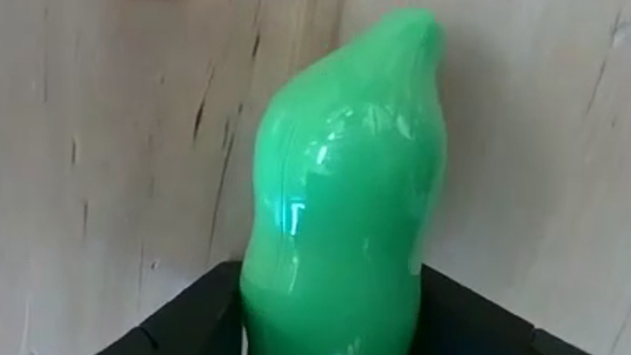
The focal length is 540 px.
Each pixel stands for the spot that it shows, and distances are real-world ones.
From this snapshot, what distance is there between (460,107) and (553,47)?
18mm

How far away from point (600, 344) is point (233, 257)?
83mm

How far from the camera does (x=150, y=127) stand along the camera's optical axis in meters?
0.087

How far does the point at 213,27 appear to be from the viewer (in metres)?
0.084

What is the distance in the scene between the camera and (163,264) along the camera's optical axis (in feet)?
0.314

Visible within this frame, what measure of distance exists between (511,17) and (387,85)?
0.100ft

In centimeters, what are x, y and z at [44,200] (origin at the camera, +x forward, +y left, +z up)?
(8.8, 4.6, -0.4)

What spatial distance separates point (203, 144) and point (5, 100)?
0.032 meters

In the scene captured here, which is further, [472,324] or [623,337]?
[623,337]

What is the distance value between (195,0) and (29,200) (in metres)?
0.043

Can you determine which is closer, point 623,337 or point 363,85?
point 363,85

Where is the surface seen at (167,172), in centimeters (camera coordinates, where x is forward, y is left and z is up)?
(9.0, 2.5, 0.1)

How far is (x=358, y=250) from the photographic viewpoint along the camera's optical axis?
7.7cm

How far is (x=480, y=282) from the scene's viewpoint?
109 mm

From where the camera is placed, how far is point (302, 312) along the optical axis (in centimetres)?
8.0

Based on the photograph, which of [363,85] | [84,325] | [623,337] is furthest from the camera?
[623,337]

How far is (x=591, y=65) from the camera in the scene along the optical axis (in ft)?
0.319

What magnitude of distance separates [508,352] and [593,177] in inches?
1.99

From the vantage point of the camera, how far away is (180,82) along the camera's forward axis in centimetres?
8.6

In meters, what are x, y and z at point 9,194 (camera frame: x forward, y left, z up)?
(0.087, 0.051, -0.003)

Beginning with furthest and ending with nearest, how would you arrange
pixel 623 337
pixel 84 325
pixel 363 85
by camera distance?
1. pixel 623 337
2. pixel 84 325
3. pixel 363 85

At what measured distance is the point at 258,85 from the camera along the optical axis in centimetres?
8.8

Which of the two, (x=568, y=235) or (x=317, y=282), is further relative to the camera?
(x=568, y=235)
